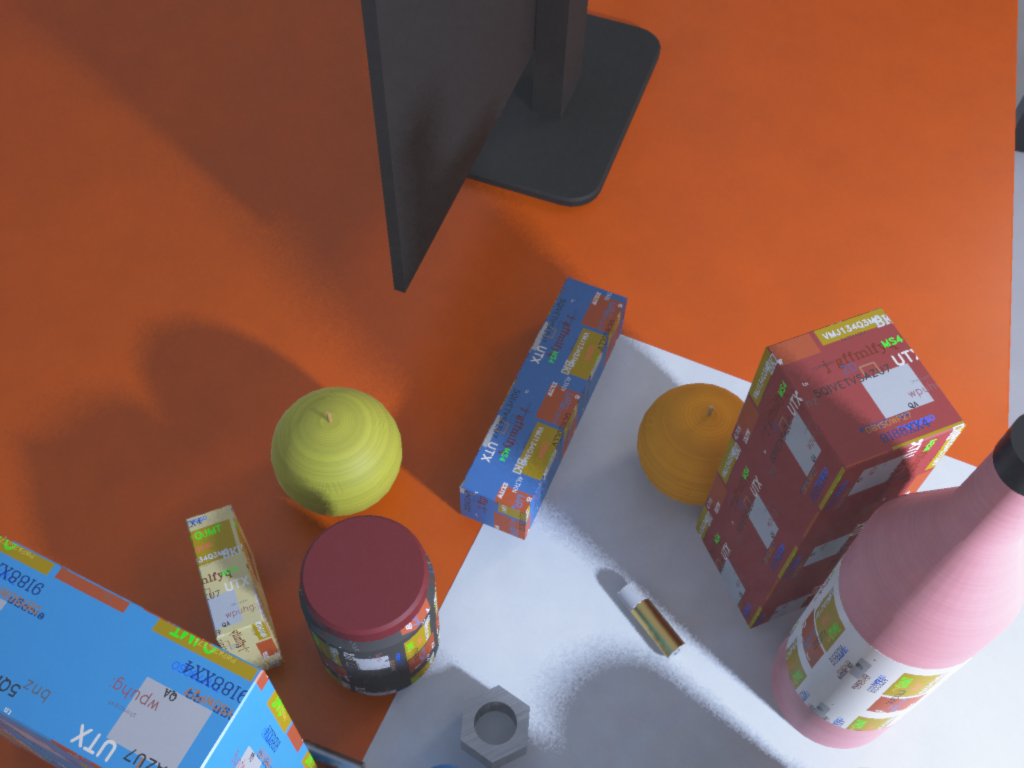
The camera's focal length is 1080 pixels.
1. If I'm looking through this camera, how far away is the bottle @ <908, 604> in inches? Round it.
19
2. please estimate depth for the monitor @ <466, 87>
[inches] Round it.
28
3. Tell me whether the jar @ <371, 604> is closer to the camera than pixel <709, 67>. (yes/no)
yes
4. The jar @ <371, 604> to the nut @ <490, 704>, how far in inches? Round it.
4
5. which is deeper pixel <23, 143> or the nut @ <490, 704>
pixel <23, 143>
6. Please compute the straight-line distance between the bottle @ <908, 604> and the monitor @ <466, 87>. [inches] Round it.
17
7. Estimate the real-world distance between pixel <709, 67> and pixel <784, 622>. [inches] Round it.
20
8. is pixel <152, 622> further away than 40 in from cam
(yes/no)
no
